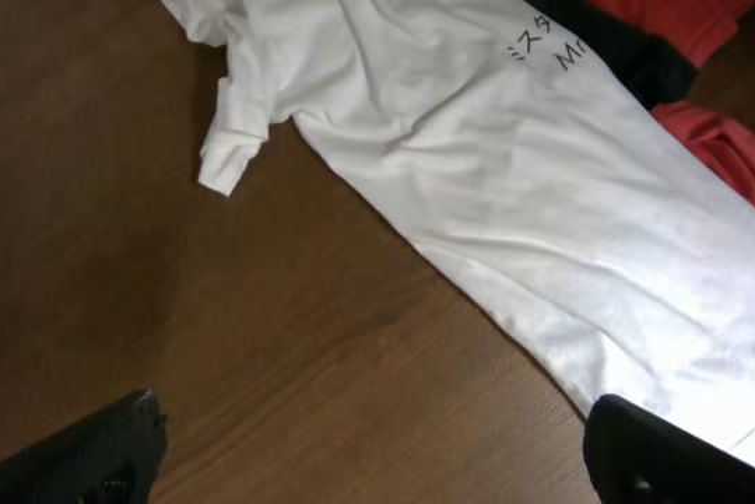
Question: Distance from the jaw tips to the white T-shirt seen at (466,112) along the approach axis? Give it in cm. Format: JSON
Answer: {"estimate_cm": 24.8}

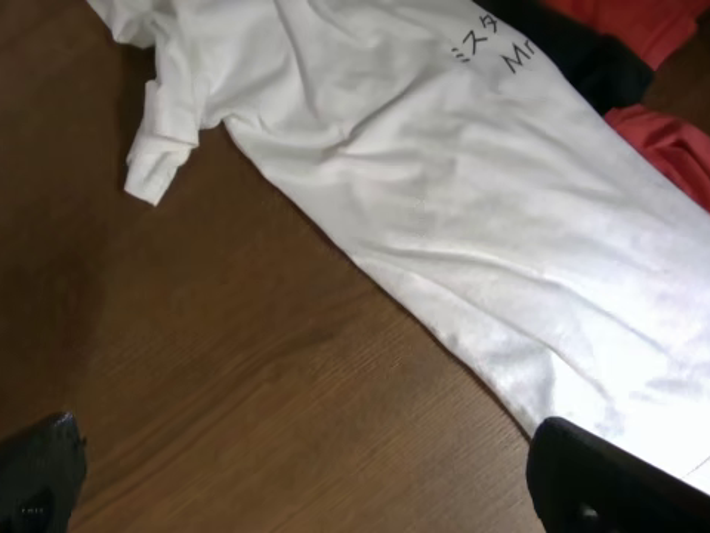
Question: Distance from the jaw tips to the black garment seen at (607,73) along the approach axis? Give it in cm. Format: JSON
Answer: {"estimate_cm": 26.8}

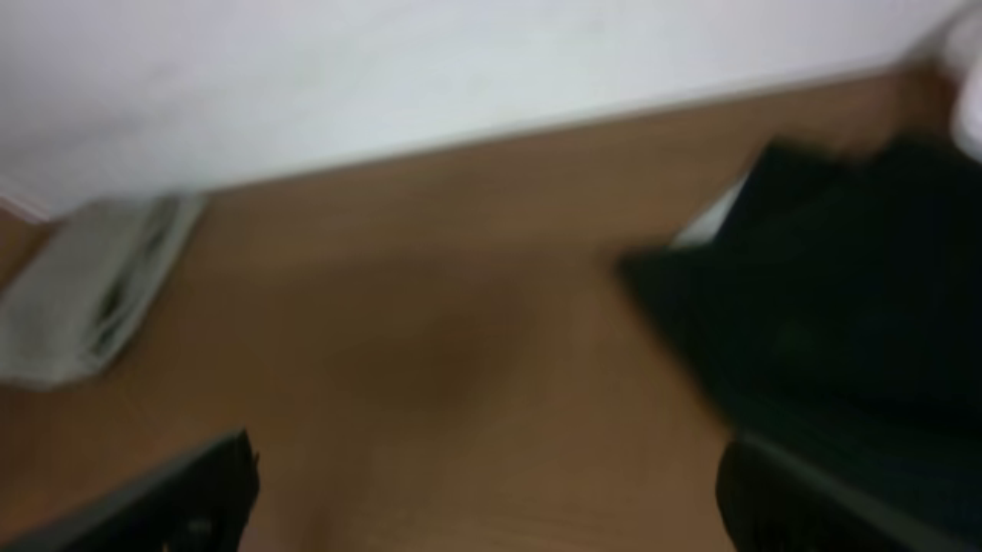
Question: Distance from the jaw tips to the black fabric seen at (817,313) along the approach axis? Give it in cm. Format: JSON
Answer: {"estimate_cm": 23.8}

